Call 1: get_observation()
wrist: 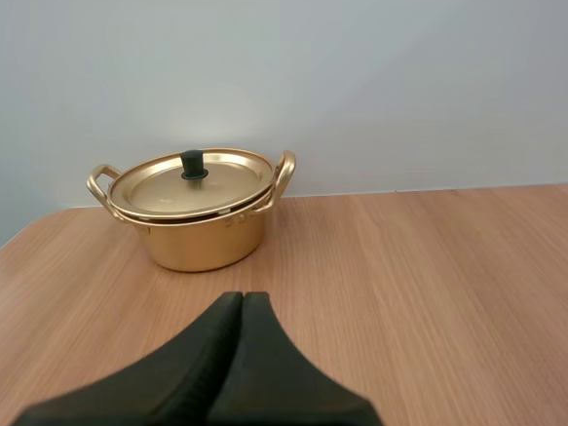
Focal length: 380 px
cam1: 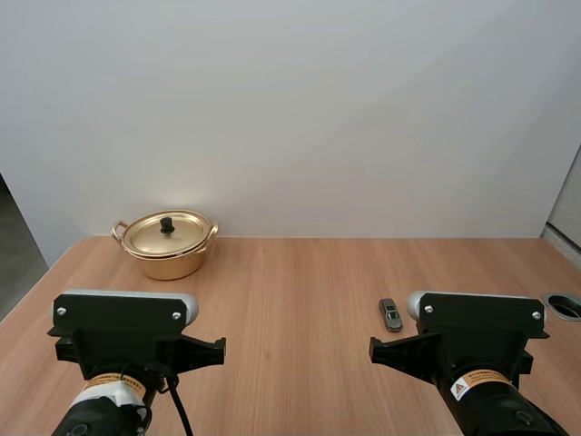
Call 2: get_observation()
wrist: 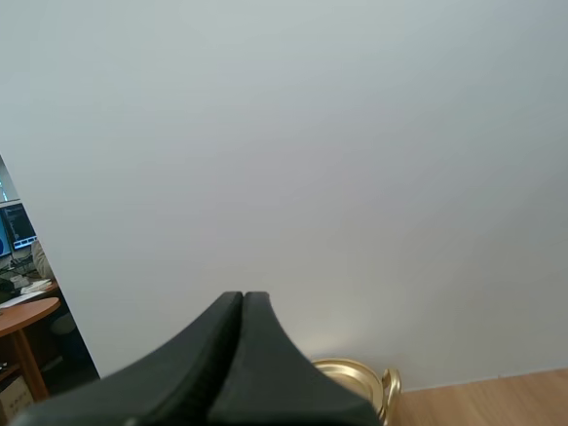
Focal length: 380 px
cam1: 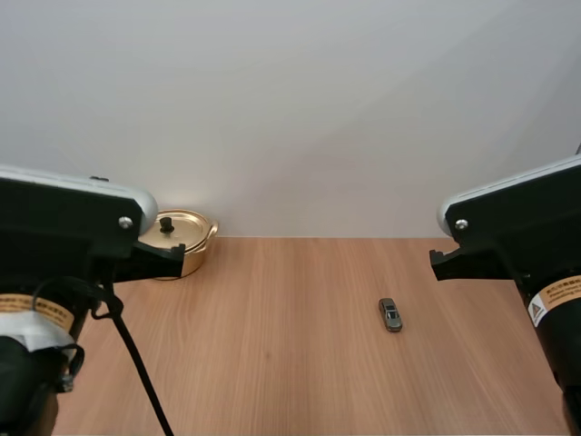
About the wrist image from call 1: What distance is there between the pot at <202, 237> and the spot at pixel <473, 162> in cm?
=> 34.8
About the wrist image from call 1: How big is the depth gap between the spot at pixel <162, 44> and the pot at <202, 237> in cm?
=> 7.4
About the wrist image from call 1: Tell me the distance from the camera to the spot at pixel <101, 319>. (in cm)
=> 32.6
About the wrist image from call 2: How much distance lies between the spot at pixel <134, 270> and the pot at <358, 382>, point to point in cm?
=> 35.0
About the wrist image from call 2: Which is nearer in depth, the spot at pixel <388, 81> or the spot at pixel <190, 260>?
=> spot at pixel <388, 81>
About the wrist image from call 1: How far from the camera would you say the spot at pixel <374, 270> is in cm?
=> 35.8
